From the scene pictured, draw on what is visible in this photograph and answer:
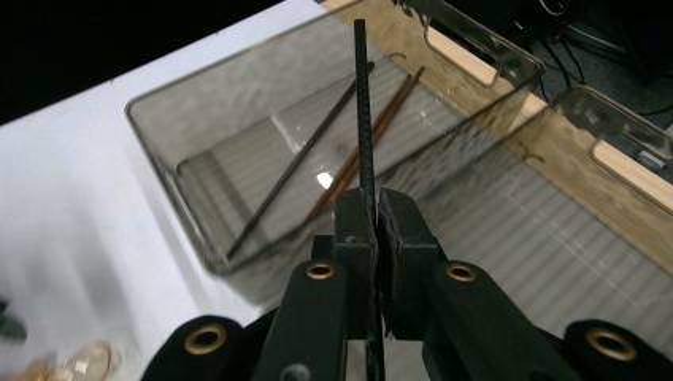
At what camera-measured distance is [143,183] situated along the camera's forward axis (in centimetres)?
29.7

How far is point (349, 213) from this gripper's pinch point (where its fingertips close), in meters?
0.028

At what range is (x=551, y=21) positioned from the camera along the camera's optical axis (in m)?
1.228

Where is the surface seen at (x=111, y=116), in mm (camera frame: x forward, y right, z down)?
(338, -221, -73)

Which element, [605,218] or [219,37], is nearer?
[605,218]

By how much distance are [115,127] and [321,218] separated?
0.260 metres

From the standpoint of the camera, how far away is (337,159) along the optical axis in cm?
29.8

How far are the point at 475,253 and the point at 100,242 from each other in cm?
28.8

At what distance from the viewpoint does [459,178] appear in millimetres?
214

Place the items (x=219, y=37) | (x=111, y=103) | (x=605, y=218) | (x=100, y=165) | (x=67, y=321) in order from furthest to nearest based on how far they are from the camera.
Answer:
(x=219, y=37) > (x=111, y=103) > (x=100, y=165) > (x=605, y=218) > (x=67, y=321)

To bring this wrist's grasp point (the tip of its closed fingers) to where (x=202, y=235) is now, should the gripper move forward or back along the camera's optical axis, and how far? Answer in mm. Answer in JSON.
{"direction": "forward", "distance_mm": 108}

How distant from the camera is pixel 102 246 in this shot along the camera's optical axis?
26.8cm

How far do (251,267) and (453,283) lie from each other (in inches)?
5.34

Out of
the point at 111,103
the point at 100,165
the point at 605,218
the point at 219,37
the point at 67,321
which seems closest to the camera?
the point at 67,321

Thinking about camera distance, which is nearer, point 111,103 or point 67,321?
point 67,321

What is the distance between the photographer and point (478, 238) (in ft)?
0.843

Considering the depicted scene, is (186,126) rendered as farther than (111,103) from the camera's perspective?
No

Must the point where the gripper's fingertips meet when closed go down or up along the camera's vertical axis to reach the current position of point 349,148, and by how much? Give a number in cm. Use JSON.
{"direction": "up", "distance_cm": 4.3}

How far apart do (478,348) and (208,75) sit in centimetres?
26.6

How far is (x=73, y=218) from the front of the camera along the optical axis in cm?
28.2

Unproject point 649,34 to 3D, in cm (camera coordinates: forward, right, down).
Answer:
(118.3, 107.9, -53.8)

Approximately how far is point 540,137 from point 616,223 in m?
0.084

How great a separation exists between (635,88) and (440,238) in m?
1.407

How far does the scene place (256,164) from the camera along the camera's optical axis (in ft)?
0.985

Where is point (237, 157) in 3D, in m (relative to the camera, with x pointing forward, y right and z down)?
(0.304, -0.087, -0.029)

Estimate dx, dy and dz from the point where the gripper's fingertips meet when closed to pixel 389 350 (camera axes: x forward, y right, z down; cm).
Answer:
(10.8, 2.5, 9.6)

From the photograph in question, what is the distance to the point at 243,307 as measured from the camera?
0.241m
